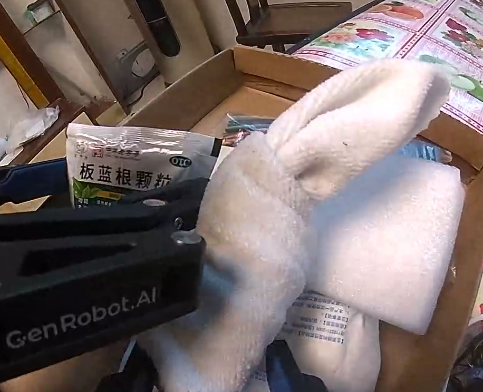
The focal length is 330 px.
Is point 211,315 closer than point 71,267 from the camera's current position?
No

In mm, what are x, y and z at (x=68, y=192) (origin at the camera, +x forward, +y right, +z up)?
(163, -96, 5)

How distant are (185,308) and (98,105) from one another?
2.07 m

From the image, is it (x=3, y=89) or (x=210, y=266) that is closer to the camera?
(x=210, y=266)

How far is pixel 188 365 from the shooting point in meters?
0.09

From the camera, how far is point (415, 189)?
4.21 inches

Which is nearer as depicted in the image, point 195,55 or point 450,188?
point 450,188

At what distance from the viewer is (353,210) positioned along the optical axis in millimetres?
110

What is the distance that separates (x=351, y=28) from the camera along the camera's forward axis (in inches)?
13.12

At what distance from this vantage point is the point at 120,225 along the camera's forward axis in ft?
0.26

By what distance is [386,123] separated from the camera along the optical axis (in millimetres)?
81

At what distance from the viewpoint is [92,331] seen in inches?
2.26

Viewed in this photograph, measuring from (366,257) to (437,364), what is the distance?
0.06 m

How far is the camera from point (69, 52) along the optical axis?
1.59 m

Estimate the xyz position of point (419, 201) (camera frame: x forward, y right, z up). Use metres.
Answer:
(0.105, 0.064, 0.001)

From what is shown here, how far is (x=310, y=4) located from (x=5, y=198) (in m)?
1.46

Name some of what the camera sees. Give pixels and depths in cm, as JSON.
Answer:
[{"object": "white towel", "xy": [267, 237], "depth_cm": 8.9}]

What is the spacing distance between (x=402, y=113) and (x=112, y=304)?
8.6cm
